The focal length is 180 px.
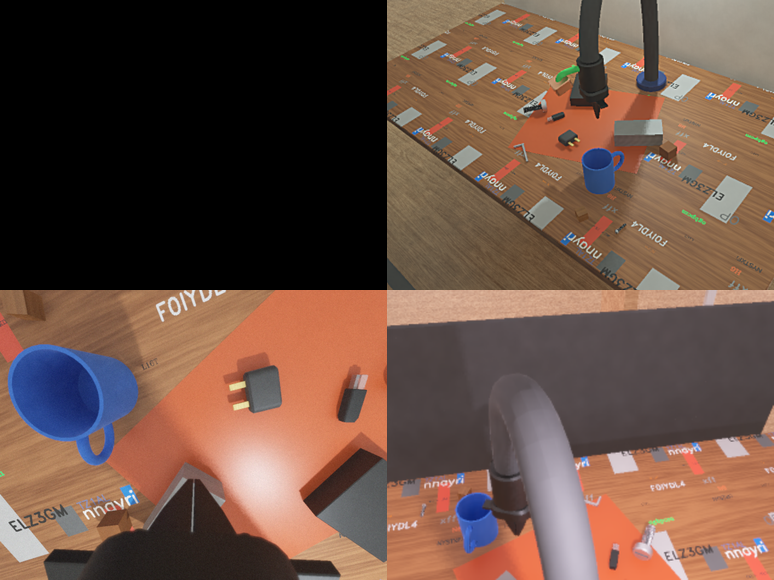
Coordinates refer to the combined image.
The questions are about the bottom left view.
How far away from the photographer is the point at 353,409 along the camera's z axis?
0.199 metres

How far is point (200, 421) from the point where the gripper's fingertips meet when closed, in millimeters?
103

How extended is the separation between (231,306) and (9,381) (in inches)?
8.00

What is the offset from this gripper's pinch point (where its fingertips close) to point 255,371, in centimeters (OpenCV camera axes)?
(6.3, -9.8, 5.4)

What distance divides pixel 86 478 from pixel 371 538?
1.249ft

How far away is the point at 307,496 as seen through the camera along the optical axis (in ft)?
0.823

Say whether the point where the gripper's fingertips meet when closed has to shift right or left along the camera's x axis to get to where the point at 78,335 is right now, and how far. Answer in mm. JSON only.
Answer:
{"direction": "left", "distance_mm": 125}

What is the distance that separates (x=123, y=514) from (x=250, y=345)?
268mm

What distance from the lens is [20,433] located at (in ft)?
0.774

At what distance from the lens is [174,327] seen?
0.633 feet

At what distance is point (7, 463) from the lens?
0.820ft

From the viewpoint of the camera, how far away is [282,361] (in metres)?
0.199

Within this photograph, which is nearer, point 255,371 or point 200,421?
point 255,371

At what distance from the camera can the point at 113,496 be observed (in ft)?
0.857

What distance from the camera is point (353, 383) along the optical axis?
0.642ft

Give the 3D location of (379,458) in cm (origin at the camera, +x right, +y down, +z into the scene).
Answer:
(20.4, 2.6, 20.1)

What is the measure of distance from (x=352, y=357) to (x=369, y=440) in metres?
0.105

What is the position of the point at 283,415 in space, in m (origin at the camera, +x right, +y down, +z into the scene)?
(0.107, -0.023, 0.217)

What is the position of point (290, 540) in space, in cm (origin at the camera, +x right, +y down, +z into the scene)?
(14.6, 15.9, 27.5)

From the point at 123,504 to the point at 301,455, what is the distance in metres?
0.252

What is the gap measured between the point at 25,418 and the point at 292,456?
27.6cm

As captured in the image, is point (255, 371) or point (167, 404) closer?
point (255, 371)

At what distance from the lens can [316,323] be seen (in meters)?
0.187
